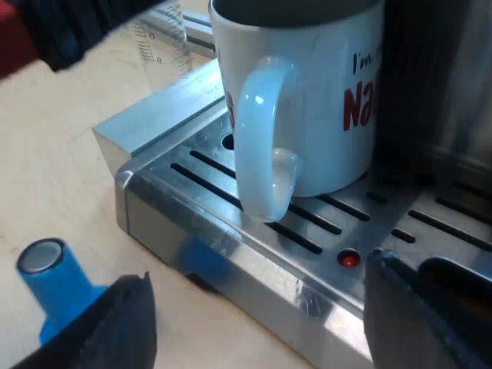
Question: Point to the wooden table, then give the depth in centimetres. Answer N/A if you can't see it.
Answer: x=54, y=177, 39.1 centimeters

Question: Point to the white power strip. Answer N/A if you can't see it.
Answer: N/A

Question: How wide is the red indicator from the gripper's point of view? Answer N/A if you can't see it.
Answer: 1.1 centimeters

Question: Locate the blue tamper with one point. Answer N/A if you can't see it.
Answer: x=54, y=284

Question: Give a pixel on the tray, and its distance along the optical axis in centimetres. Answer N/A if you can't see it.
Answer: x=192, y=223, 25.3 centimeters

